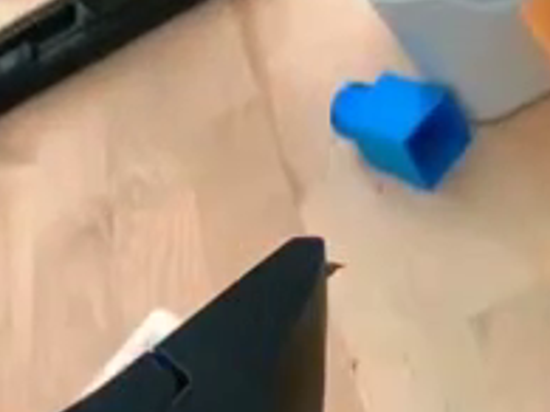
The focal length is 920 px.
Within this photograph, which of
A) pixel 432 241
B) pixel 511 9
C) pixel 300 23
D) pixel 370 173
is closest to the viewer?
pixel 511 9

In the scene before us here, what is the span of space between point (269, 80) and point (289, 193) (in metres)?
0.089

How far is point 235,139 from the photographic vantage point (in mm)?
467

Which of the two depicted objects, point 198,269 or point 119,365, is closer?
point 119,365

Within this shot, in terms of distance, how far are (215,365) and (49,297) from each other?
400 mm

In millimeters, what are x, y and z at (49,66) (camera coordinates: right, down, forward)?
(-141, -89, 587)

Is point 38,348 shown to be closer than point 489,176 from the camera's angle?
No

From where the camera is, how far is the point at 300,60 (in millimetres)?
484

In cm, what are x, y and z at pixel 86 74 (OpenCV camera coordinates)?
(-11.8, -8.4, 58.4)

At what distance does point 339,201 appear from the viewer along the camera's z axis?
0.402 meters

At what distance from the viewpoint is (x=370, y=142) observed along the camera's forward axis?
0.380 meters

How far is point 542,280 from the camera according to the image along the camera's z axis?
0.326 meters

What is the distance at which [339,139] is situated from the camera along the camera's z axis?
1.403 ft

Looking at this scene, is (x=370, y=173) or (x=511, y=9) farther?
(x=370, y=173)

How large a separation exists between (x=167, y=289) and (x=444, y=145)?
14.0cm

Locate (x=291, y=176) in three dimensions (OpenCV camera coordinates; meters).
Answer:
(0.009, -0.014, 0.429)

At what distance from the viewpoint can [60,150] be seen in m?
0.541

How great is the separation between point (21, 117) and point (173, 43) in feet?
0.361

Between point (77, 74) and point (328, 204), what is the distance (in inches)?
9.89

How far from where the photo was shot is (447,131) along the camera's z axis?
1.223 feet

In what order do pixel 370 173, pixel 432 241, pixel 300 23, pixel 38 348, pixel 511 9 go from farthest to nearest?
pixel 300 23
pixel 38 348
pixel 370 173
pixel 432 241
pixel 511 9

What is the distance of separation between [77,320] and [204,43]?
0.612ft

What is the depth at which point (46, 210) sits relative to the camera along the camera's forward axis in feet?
1.669
